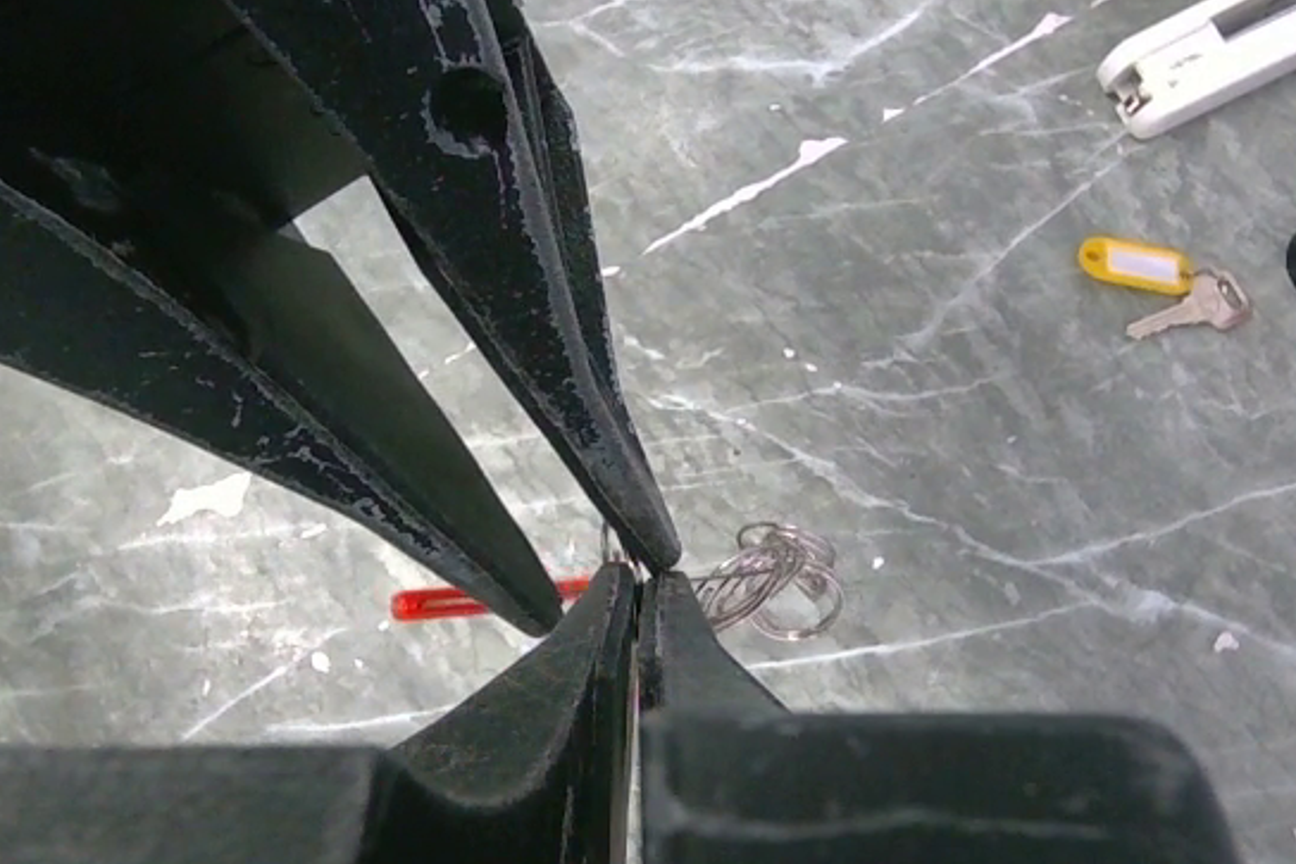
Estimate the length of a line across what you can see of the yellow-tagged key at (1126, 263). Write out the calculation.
Actual size ≈ 4.7 cm
Opposite edges: (1079, 254), (1191, 276)
Size in the image = √((1191 − 1079)² + (276 − 254)²) = 114 px
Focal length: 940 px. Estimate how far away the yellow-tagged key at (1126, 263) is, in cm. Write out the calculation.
Depth = focal length × actual size / size in the image = 940 × 4.7 / 114 = 38.8 cm
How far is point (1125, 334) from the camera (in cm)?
38.9
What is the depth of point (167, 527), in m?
0.381
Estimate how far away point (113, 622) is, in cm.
37.6
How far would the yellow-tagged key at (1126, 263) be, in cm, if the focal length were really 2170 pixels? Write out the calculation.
Depth = focal length × actual size / size in the image = 2170 × 4.7 / 114 = 89.5 cm
